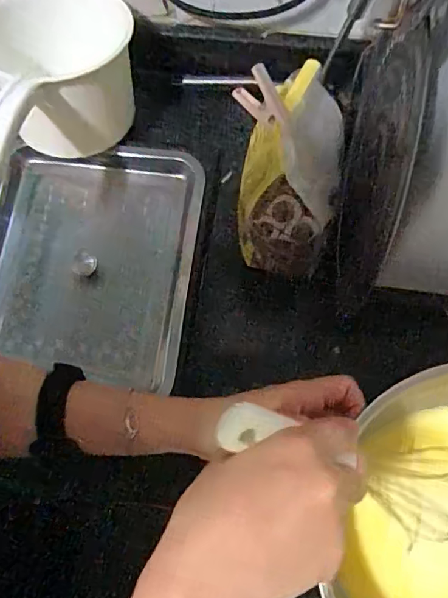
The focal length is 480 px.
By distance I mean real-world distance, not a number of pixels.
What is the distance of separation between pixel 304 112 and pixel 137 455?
308 mm

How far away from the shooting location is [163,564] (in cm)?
20.4

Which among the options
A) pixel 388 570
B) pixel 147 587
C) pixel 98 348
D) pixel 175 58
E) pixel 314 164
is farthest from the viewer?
pixel 175 58

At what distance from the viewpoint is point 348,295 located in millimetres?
500

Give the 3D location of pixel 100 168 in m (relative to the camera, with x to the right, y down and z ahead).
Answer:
(-0.145, -0.150, 0.580)

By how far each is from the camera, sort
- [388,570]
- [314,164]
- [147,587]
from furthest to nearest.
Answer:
[314,164], [388,570], [147,587]

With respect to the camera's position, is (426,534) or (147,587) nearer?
(147,587)

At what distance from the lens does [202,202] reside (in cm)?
56.1

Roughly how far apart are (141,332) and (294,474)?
1.159 ft

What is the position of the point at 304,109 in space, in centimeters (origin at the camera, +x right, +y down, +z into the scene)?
(6.6, -15.5, 41.9)

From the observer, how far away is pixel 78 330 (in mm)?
538

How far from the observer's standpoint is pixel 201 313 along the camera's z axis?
54.7 centimetres

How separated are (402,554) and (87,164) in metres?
0.515

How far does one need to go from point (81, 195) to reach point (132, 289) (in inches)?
5.07

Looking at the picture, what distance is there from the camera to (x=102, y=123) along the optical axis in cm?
53.0

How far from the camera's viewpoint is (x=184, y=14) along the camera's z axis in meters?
0.569

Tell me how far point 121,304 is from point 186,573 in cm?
38.4

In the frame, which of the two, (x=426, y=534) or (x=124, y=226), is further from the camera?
(x=124, y=226)

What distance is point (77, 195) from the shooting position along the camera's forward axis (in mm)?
579

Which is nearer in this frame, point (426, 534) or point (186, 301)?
point (426, 534)

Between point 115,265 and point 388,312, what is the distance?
0.304 m

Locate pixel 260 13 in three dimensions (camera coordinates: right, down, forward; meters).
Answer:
(0.037, -0.293, 0.533)

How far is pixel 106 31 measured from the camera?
0.549m
